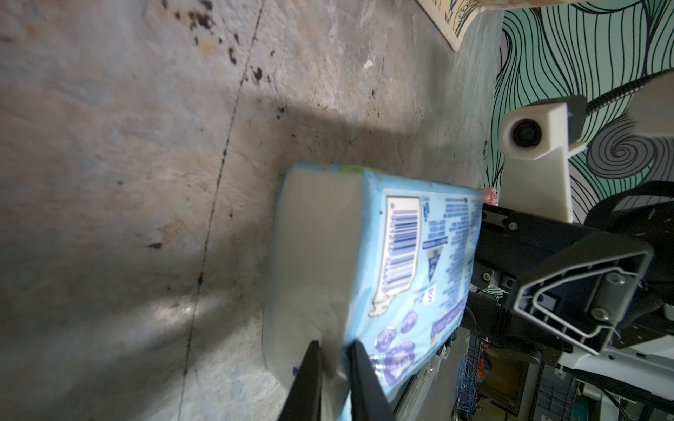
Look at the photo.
Give the straight-line distance between the white plastic-wrapped pack at (375,237) and the tool tip. Measure in cm. 4.7 cm
